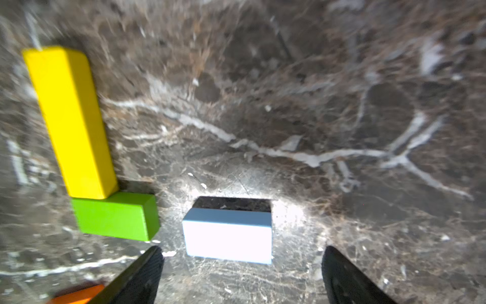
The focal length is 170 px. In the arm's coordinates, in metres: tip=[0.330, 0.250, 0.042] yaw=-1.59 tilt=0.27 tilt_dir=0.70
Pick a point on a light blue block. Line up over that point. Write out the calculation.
Light blue block: at (226, 234)
Going straight down, the gripper lands at: (245, 235)
Offset right in the image ≈ -0.012 m
Offset up in the image ≈ -0.001 m
Image right, in the arm's axes = (cos(yaw), sin(yaw)) = (cos(-1.59), sin(-1.59)) = (-0.019, -1.000)
Image up, in the arm's axes = (-sin(yaw), cos(yaw)) = (1.000, -0.019)
Move = offset right × image right + offset up × image up = -0.012 × (-0.019, -1.000) + (-0.001) × (1.000, -0.019) = (-0.001, 0.012) m
Goal = tip + move = (0.330, 0.250) + (-0.001, 0.012) = (0.329, 0.262) m
Length of the move = √((-0.001)² + 0.012²) = 0.012 m
Lined up before the move (within 0.02 m)? 0.012 < 0.02, so yes
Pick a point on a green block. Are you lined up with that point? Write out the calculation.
Green block: at (123, 215)
Going straight down, the gripper lands at: (245, 235)
Offset right in the image ≈ -0.087 m
Offset up in the image ≈ 0.003 m
Image right, in the arm's axes = (cos(yaw), sin(yaw)) = (cos(-1.59), sin(-1.59)) = (-0.019, -1.000)
Image up, in the arm's axes = (-sin(yaw), cos(yaw)) = (1.000, -0.019)
Move = offset right × image right + offset up × image up = -0.087 × (-0.019, -1.000) + 0.003 × (1.000, -0.019) = (0.005, 0.087) m
Goal = tip + move = (0.330, 0.250) + (0.005, 0.087) = (0.335, 0.337) m
Length of the move = √(0.005² + 0.087²) = 0.087 m
Lined up (within 0.02 m)? 0.087 ≥ 0.02, so no
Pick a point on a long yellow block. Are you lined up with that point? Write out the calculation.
Long yellow block: at (58, 67)
Going straight down, the gripper lands at: (245, 235)
Offset right in the image ≈ -0.110 m
Offset up in the image ≈ 0.093 m
Image right, in the arm's axes = (cos(yaw), sin(yaw)) = (cos(-1.59), sin(-1.59)) = (-0.019, -1.000)
Image up, in the arm's axes = (-sin(yaw), cos(yaw)) = (1.000, -0.019)
Move = offset right × image right + offset up × image up = -0.110 × (-0.019, -1.000) + 0.093 × (1.000, -0.019) = (0.095, 0.108) m
Goal = tip + move = (0.330, 0.250) + (0.095, 0.108) = (0.425, 0.358) m
Length of the move = √(0.095² + 0.108²) = 0.144 m
Lined up (within 0.02 m)? 0.144 ≥ 0.02, so no
